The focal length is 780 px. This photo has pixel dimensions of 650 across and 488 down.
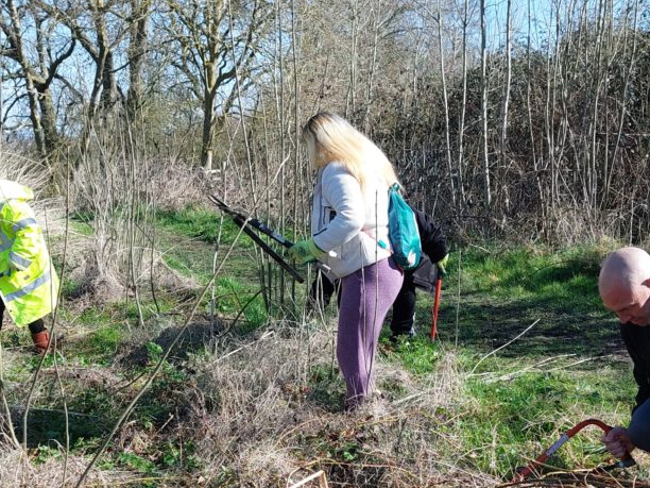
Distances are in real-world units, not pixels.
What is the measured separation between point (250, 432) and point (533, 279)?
4.29 metres

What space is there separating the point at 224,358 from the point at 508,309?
299cm

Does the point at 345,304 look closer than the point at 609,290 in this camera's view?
No

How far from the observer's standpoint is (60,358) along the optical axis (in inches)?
201

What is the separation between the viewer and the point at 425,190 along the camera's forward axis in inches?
412

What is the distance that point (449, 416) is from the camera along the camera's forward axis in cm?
377

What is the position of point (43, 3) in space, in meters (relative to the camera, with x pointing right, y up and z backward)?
(-4.77, 4.04, -13.39)

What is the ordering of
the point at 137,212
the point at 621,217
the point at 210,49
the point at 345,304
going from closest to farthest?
the point at 345,304
the point at 137,212
the point at 621,217
the point at 210,49

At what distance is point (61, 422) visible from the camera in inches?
164

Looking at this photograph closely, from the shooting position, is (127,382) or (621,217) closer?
(127,382)

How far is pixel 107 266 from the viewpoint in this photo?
6886mm

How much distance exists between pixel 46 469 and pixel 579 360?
3.26 metres

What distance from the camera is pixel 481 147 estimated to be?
9.85m

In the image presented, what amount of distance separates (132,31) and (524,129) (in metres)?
6.70

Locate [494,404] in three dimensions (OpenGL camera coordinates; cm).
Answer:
(88, -84, -404)

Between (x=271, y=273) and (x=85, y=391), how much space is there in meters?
1.39

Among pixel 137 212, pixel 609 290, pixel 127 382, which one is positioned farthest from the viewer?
pixel 137 212

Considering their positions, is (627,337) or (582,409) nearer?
(627,337)

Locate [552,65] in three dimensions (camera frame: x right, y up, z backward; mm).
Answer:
(2684, 2095, -9379)

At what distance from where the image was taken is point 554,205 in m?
8.35

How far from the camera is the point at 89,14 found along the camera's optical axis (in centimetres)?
1345

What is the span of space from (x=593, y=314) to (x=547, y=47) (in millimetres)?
4383

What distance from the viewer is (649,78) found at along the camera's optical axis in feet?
28.1
